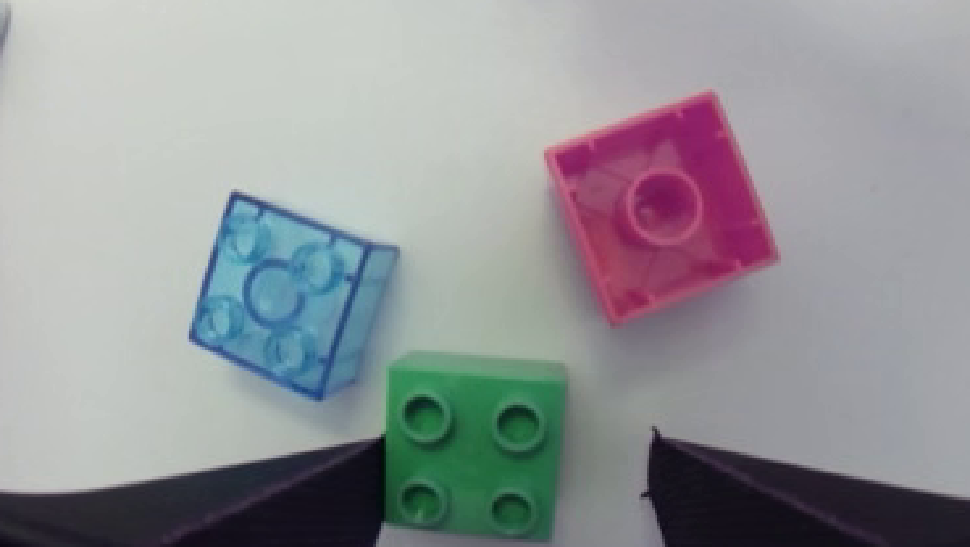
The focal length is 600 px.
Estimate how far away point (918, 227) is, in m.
0.11
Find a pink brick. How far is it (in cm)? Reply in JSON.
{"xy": [658, 195], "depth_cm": 9.9}
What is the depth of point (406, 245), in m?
0.12
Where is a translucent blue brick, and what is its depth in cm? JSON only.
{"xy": [295, 274], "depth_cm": 10.3}
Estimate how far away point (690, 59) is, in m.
0.12
